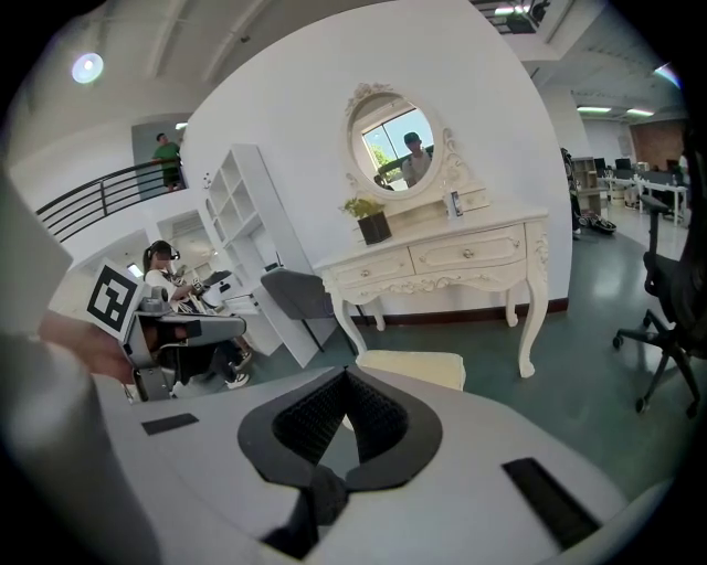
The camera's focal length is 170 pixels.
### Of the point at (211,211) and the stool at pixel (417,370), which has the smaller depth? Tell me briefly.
Going with the stool at pixel (417,370).

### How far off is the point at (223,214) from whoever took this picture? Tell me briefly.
It's roughly 4.7 feet from the lens.

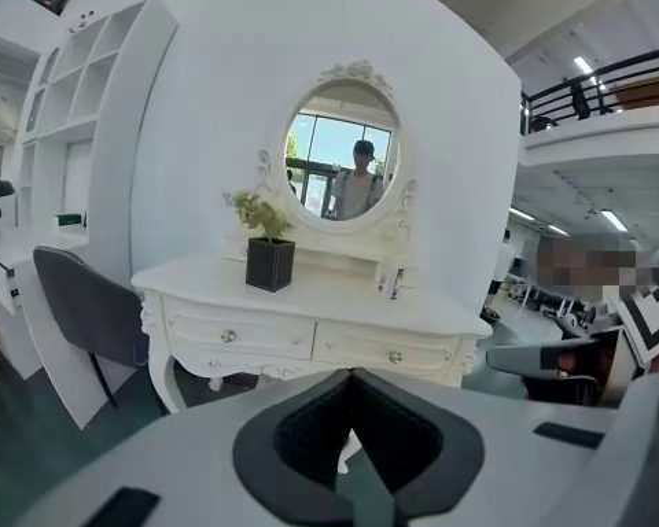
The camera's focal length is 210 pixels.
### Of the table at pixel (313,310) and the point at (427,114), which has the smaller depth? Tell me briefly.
Going with the table at pixel (313,310).

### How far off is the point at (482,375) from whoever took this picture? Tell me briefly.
It's roughly 4.3 feet from the lens.

